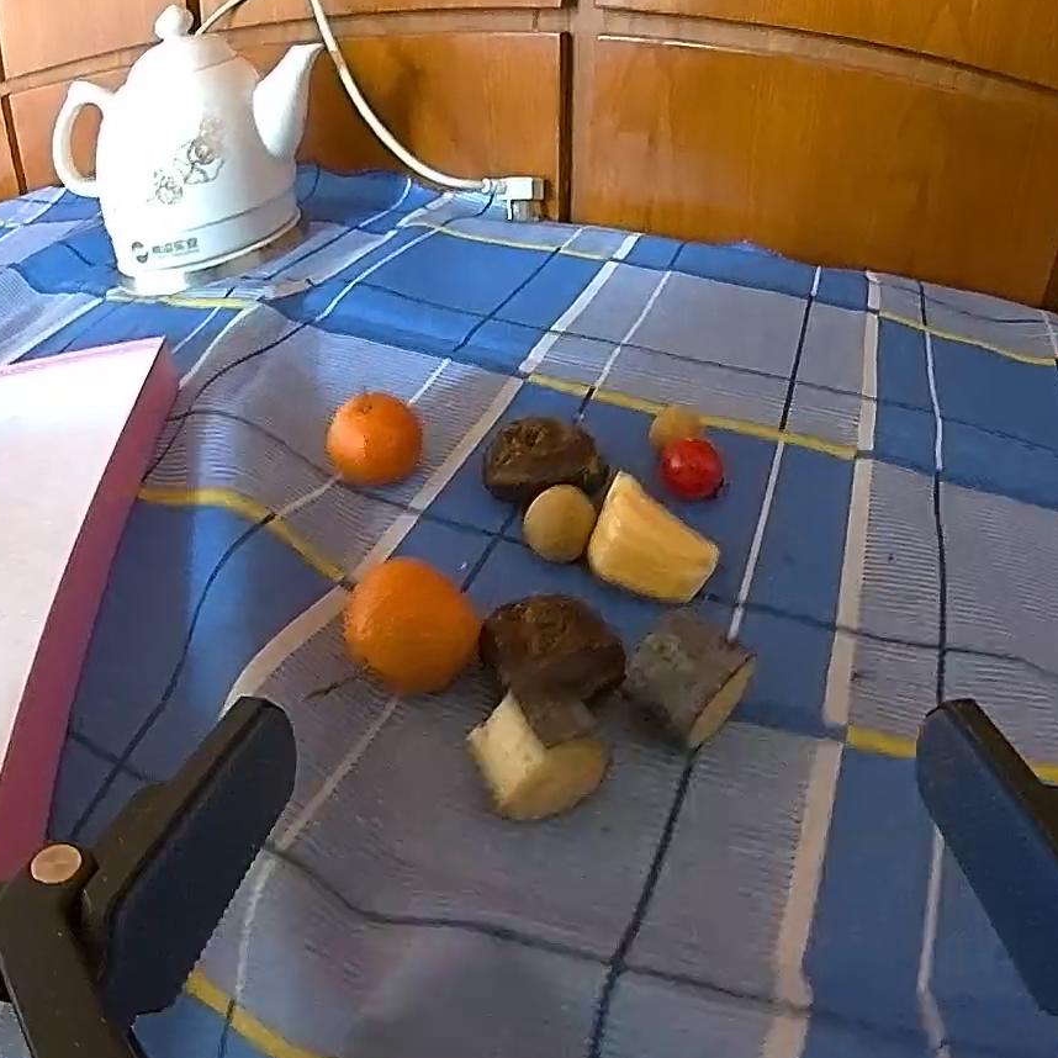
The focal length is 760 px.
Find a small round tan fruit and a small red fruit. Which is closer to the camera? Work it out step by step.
Small round tan fruit: at (560, 523), depth ≈ 27.7 cm
Small red fruit: at (693, 466), depth ≈ 31.0 cm
Compare the depths: 27.7 < 31.0
Closer to the camera: small round tan fruit
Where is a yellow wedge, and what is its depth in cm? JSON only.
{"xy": [650, 553], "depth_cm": 26.3}
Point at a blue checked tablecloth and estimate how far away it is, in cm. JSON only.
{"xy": [1051, 603], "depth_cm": 27.4}
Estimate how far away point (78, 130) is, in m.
0.656
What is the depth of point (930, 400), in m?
0.385
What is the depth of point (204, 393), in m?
0.333
